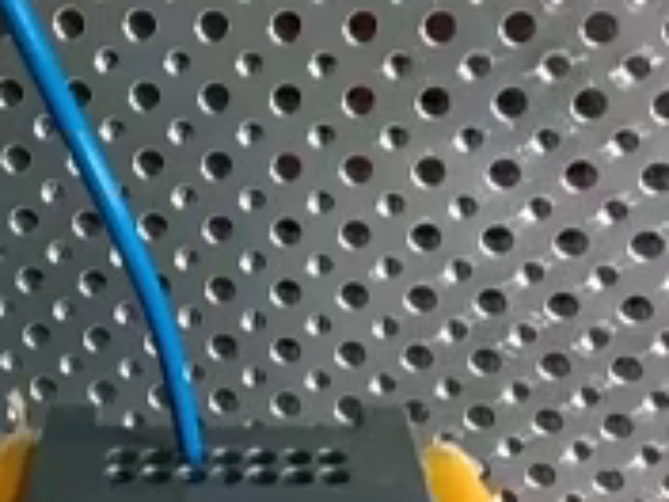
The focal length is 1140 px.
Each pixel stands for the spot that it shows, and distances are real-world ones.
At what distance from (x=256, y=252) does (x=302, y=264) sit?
1.4 centimetres

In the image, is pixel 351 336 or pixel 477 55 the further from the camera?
pixel 351 336

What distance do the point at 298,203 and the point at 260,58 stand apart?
0.044m

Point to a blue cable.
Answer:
[66,127]

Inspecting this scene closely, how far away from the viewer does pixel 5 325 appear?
0.357 meters

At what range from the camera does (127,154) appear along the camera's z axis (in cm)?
32.9

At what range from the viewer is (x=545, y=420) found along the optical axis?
1.188 ft

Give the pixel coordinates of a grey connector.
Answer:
[229, 484]

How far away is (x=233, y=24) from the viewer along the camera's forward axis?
0.312 metres

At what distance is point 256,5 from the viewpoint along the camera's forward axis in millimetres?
309

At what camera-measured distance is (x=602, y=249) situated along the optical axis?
1.094 feet

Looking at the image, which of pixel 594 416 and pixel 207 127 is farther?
pixel 594 416

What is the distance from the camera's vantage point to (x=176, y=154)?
1.078ft

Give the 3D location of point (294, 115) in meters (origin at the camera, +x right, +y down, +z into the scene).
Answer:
(-0.011, -0.038, 0.322)

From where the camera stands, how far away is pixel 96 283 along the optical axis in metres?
0.351

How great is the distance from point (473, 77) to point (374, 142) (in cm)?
3.1

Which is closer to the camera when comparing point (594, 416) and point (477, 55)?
point (477, 55)

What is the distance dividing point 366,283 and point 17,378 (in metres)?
0.120

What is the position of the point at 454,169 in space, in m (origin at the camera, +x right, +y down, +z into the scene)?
(0.033, -0.023, 0.326)
